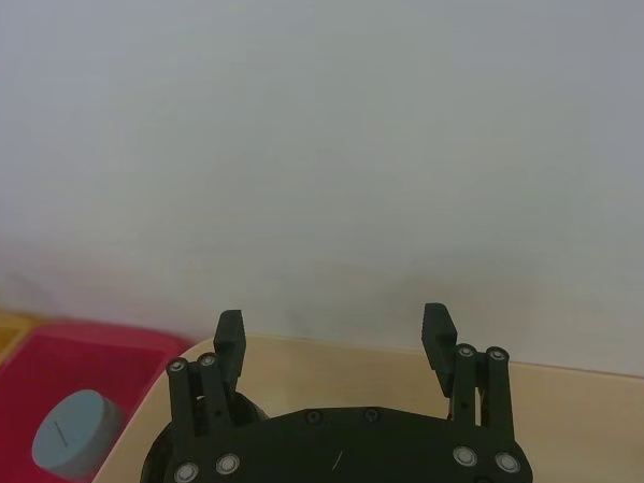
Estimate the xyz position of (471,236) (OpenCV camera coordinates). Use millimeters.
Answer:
(57, -2, 163)

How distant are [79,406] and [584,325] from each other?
0.29m

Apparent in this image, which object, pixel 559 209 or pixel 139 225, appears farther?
pixel 139 225

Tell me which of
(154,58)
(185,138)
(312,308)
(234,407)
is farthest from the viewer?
(312,308)

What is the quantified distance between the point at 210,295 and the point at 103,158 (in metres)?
0.10

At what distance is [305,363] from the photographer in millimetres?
271

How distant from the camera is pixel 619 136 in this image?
4.66 inches

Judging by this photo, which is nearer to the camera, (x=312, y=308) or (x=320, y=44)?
(x=320, y=44)

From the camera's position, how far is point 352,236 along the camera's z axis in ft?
0.61

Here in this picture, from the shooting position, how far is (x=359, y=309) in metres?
0.22

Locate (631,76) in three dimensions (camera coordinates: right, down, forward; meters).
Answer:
(0.079, -0.042, 0.107)

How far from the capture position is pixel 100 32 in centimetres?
15.4

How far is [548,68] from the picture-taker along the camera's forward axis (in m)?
0.11

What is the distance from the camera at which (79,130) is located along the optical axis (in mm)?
199

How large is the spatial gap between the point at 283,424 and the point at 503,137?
0.10 m

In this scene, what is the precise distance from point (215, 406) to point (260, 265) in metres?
0.11

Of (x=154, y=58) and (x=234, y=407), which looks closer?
(x=234, y=407)

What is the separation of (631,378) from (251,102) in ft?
0.65

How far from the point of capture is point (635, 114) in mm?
113

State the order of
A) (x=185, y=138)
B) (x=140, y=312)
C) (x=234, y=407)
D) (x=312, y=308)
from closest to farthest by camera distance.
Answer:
(x=234, y=407) → (x=185, y=138) → (x=312, y=308) → (x=140, y=312)

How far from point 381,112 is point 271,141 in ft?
0.15

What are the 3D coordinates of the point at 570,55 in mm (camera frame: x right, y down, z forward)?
(64, -48, 108)

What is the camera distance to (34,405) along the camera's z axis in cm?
36.7
